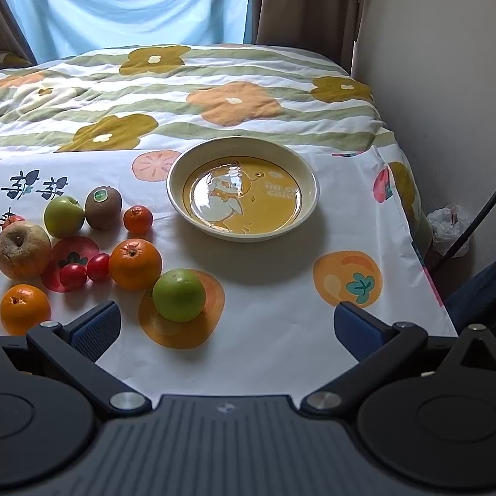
Input: would the green fruit at pixel (178, 292) be more than 4 cm across
A) Yes B) No
Output: A) Yes
Input: How much distance separates the camera from the white plastic bag?
A) 38.5 cm B) 79.1 cm
Output: B) 79.1 cm
Input: Between the green fruit at pixel (178, 292) and the flowered quilt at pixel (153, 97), which is nearer the lens?
A) the flowered quilt B) the green fruit
Output: B) the green fruit
